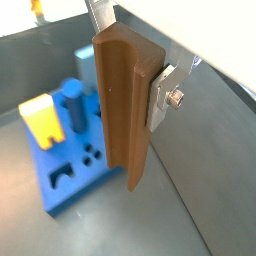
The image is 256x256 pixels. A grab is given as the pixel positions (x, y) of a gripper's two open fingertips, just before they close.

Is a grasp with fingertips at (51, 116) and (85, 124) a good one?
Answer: No

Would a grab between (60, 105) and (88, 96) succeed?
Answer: Yes

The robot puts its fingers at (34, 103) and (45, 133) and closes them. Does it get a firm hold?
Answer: Yes

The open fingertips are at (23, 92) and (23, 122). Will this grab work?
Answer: No

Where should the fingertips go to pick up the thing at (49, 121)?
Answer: [[19, 126], [62, 106]]

